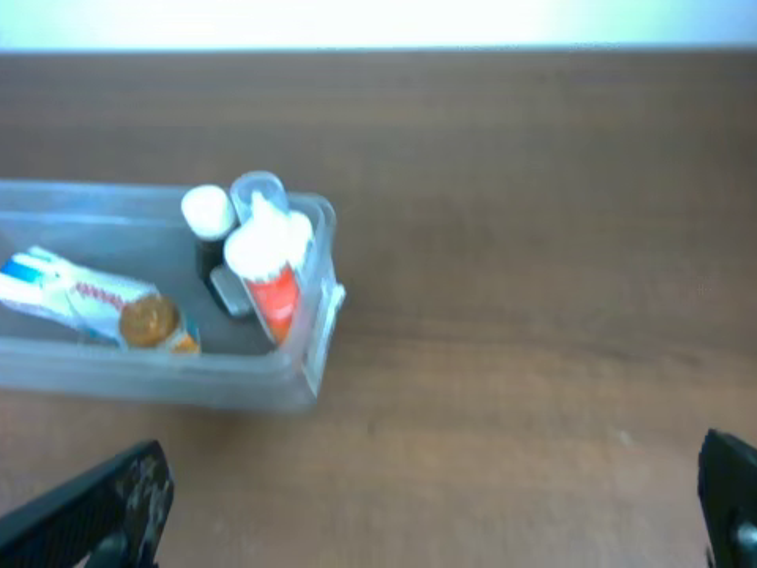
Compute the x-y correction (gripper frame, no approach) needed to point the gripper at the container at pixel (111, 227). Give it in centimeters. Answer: left 24.2; down 5.7
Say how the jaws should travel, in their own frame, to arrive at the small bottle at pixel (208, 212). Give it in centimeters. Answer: left 13.5; down 2.5; forward 24.9
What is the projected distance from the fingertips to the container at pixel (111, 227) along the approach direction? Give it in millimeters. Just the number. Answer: 312
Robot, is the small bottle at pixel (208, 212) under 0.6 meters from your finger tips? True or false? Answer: true
